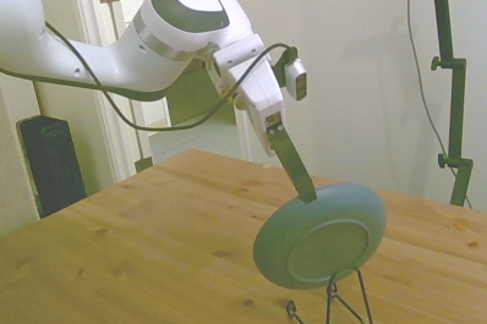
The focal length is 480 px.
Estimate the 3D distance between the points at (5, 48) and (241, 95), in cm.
28.5
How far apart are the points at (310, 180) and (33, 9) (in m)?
0.362
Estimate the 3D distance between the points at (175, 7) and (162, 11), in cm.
1.7
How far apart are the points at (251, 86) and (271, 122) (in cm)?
7.8
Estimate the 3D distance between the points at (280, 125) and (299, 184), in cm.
7.6
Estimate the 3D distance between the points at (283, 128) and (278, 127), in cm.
0.6
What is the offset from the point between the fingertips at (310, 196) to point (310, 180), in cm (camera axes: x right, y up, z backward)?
0.0, 2.0, 0.2
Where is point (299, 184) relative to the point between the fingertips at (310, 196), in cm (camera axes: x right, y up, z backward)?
-1.4, 1.6, 0.3
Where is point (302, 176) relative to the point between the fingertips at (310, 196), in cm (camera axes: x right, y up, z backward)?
-0.9, 2.4, 0.1
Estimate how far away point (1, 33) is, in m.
0.453
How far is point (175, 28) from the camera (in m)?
0.583
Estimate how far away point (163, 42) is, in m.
0.596
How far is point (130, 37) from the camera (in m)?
0.619
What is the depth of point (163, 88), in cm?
66.6
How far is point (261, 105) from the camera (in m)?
0.544
